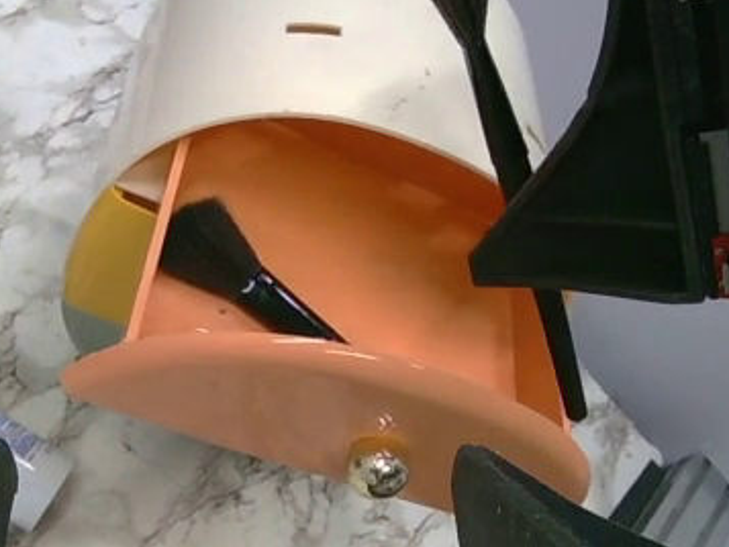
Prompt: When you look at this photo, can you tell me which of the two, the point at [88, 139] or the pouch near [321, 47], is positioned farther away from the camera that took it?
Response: point at [88, 139]

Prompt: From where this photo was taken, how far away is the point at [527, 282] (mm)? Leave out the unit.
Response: 284

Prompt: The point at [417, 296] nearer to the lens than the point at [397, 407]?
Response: no

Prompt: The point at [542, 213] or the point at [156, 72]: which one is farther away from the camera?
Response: point at [156, 72]

